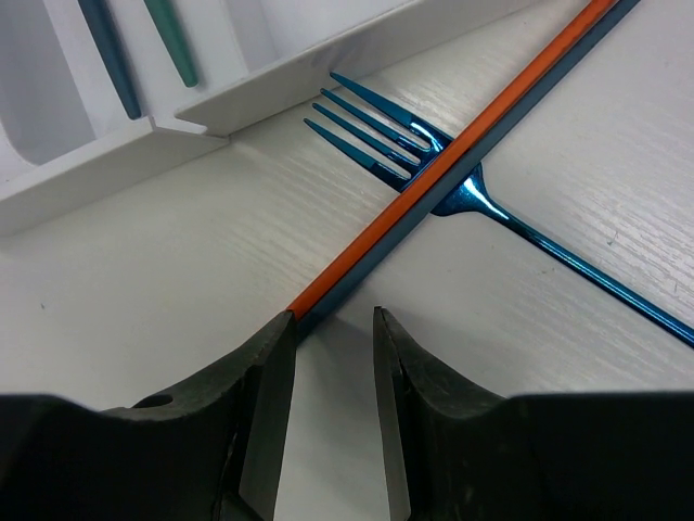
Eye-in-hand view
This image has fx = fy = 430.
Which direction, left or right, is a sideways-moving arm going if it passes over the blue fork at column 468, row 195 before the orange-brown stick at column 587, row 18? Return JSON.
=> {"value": "right"}
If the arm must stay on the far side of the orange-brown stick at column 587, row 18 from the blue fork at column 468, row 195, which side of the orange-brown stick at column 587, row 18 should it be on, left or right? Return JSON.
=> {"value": "right"}
